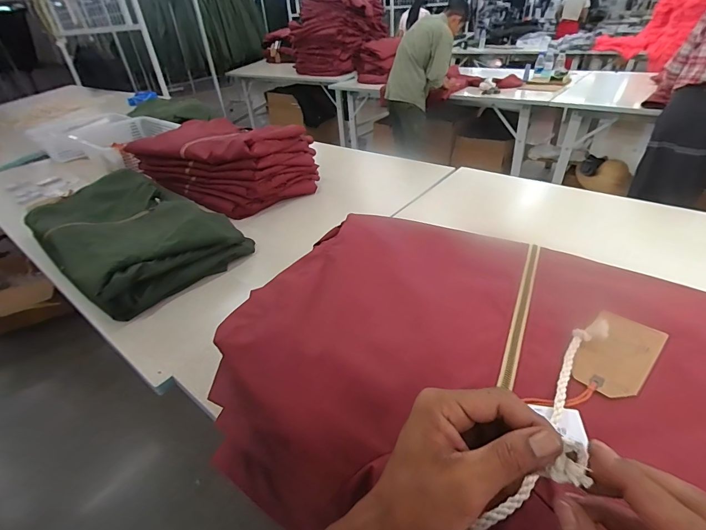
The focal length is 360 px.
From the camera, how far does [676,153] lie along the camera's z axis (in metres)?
1.719

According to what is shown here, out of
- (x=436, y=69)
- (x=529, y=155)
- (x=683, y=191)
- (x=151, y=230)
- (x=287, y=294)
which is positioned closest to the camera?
(x=287, y=294)

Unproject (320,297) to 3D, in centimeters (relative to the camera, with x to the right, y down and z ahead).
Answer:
(-3.8, 3.8, 41.7)

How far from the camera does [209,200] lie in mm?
1130

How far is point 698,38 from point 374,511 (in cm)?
235.0

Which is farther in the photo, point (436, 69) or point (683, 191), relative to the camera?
point (436, 69)

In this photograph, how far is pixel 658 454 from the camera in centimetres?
27.5

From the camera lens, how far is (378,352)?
0.358m

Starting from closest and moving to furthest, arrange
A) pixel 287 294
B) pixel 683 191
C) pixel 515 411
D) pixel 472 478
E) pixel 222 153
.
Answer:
pixel 472 478, pixel 515 411, pixel 287 294, pixel 222 153, pixel 683 191

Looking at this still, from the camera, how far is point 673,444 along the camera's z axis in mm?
278

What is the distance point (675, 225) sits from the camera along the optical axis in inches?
41.78

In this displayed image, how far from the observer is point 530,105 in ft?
7.375

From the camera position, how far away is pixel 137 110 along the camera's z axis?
2.011 meters

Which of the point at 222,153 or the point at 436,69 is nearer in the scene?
the point at 222,153

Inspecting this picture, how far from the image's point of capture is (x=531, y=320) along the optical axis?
0.389 m

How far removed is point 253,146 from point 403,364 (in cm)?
89.1

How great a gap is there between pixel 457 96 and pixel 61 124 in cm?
222.1

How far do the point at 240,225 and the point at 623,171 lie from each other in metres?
2.305

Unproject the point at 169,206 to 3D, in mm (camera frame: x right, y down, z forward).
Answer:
(-492, -157, 954)

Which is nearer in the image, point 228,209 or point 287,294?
point 287,294

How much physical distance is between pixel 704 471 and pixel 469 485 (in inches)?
7.79

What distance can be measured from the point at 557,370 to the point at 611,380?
0.151 feet

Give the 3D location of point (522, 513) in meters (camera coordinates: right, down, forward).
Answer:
(0.126, 0.184, 0.264)
